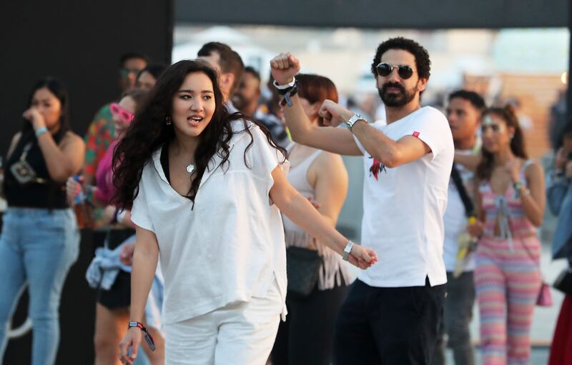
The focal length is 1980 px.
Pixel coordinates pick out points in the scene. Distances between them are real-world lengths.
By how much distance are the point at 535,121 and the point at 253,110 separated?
31.5 meters

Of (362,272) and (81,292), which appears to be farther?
(81,292)

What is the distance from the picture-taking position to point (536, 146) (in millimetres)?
43531

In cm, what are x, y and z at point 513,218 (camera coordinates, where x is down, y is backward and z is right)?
(23, -1262, 145)

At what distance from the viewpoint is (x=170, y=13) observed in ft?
44.2

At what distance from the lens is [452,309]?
520 inches

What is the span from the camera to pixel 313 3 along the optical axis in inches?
568

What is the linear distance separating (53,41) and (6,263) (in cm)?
181

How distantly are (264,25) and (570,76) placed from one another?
7.49 ft

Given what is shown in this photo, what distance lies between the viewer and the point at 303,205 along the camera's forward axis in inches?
299

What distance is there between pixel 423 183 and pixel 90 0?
5.53 m

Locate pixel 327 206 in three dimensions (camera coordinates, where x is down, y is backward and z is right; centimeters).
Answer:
(12, -977, 21)

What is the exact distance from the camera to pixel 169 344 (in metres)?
7.60

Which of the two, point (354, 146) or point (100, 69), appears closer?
point (354, 146)

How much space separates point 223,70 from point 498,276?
110 inches

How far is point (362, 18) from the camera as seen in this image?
569 inches

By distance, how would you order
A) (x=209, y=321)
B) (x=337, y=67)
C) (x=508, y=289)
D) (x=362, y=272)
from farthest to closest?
(x=337, y=67) → (x=508, y=289) → (x=362, y=272) → (x=209, y=321)

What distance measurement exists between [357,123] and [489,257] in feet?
14.3

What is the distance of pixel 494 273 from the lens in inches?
489

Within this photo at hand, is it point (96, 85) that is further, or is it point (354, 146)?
point (96, 85)

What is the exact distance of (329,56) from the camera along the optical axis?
4547cm

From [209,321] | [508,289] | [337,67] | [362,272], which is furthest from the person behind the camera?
[337,67]

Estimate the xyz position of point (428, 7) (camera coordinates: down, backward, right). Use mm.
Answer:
(-1276, -14430, 1039)
